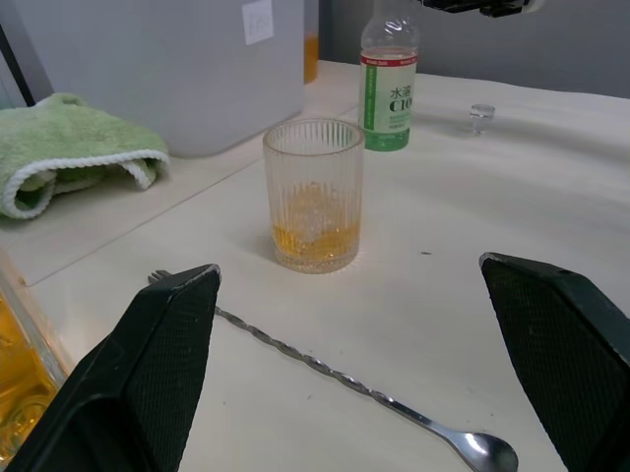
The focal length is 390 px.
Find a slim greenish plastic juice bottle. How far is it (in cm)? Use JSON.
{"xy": [390, 38], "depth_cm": 39.3}
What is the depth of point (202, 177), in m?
0.421
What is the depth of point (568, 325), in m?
0.068
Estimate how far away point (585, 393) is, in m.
0.064
